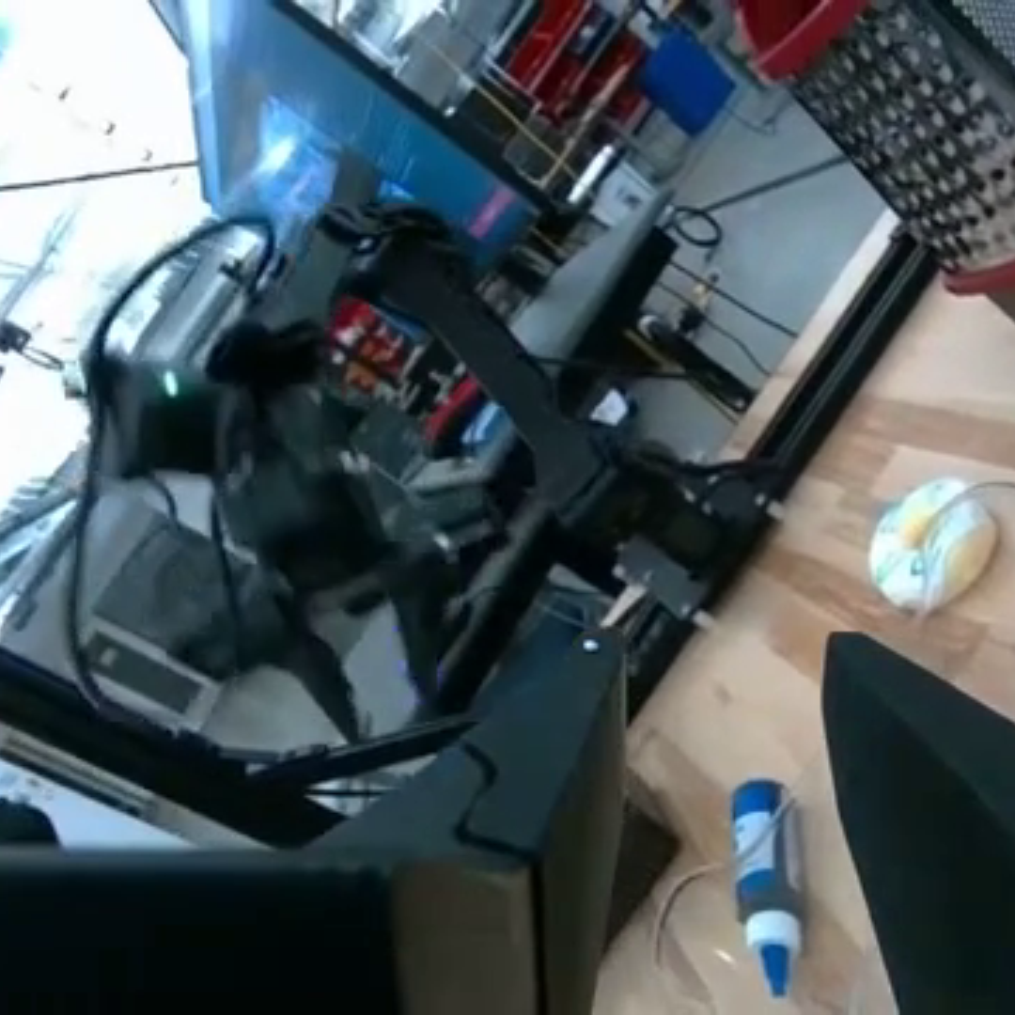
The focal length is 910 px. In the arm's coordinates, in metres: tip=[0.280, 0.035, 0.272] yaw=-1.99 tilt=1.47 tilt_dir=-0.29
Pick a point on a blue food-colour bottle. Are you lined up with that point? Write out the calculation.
Blue food-colour bottle: pixel (768, 864)
Spot straight below the gripper: right of the image
Offset right in the image ≈ -0.233 m
Offset up in the image ≈ 0.247 m
Image right, in the arm's axes = (cos(yaw), sin(yaw)) = (cos(-1.99), sin(-1.99)) = (-0.407, -0.913)
Image up, in the arm's axes = (-sin(yaw), cos(yaw)) = (0.913, -0.407)
Move = offset right × image right + offset up × image up = -0.233 × (-0.407, -0.913) + 0.247 × (0.913, -0.407) = (0.320, 0.112) m
New position = tip + move = (0.280, 0.035) + (0.320, 0.112) = (0.600, 0.147) m
Length of the move = √(0.320² + 0.112²) = 0.339 m
Lined up (within 0.02 m)? 0.339 ≥ 0.02, so no
